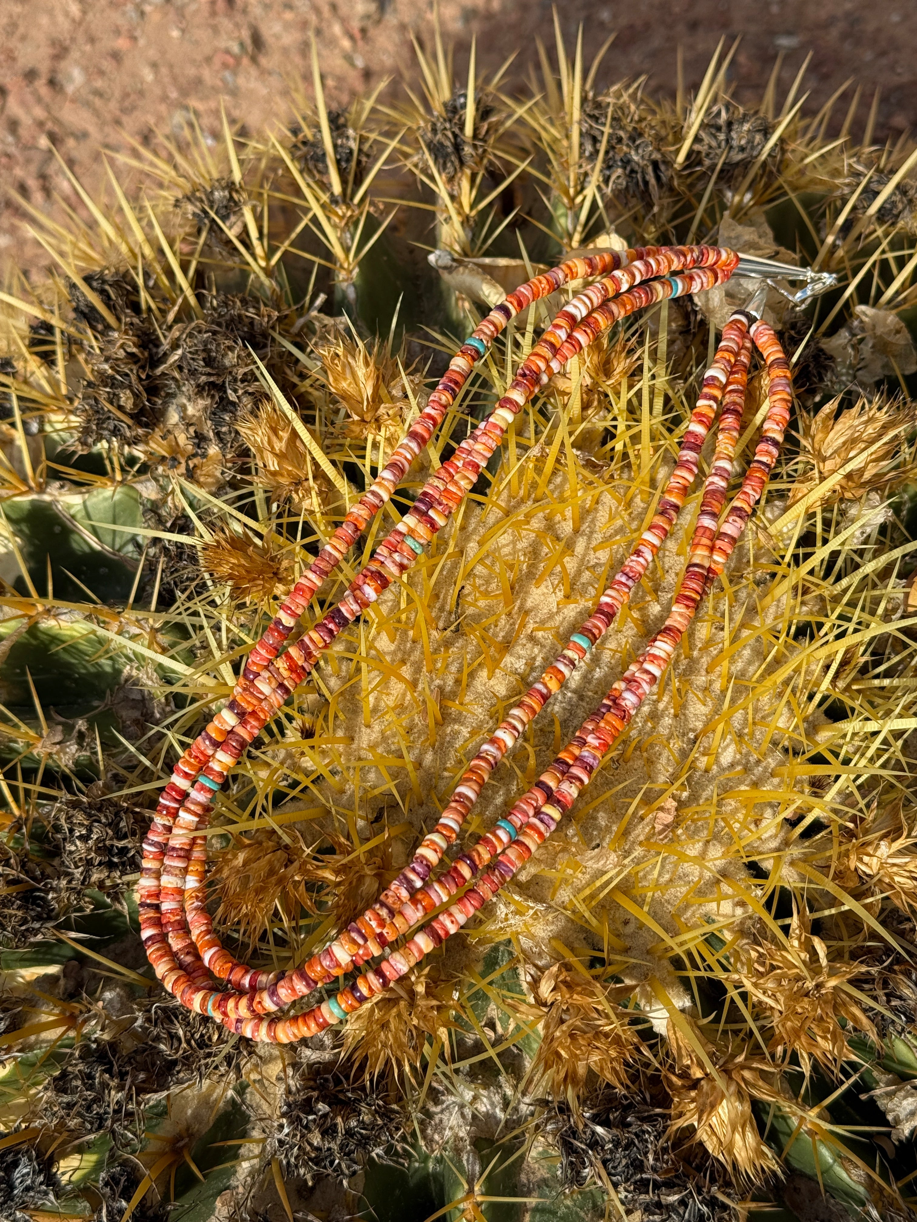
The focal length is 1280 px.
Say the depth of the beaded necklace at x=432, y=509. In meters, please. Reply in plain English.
From the lens, the beaded necklace at x=432, y=509 is about 0.320 metres away.
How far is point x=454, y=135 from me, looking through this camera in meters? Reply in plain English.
From the viewpoint of this photo, point x=454, y=135 is 0.347 metres away.
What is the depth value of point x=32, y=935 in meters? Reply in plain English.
The estimated depth of point x=32, y=935 from the camera is 0.303 metres.
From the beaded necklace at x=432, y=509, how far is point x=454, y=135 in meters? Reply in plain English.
The distance separating the beaded necklace at x=432, y=509 and point x=454, y=135 is roughly 0.107 metres.
